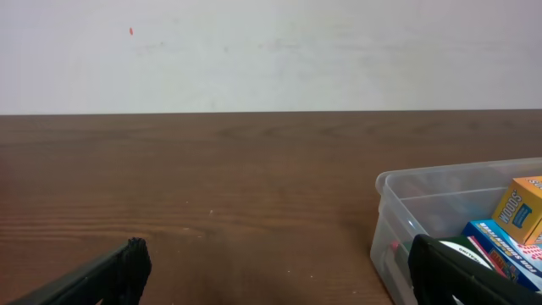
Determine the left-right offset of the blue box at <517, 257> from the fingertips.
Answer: Right by 23.4 centimetres.
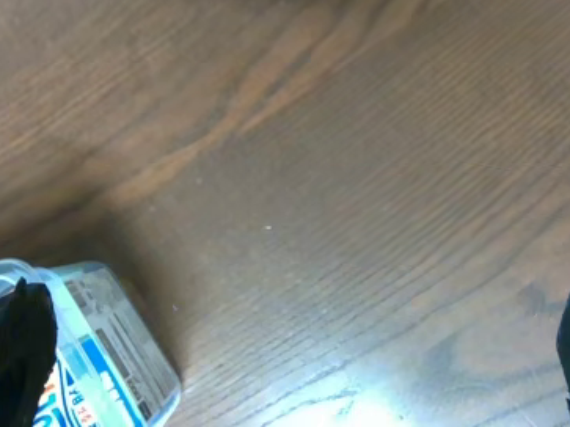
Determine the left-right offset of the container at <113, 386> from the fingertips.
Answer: Left by 10.4 centimetres.
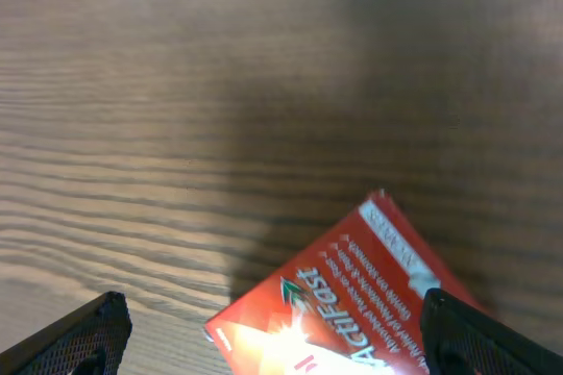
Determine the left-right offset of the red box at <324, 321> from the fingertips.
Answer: Right by 2.2 centimetres.
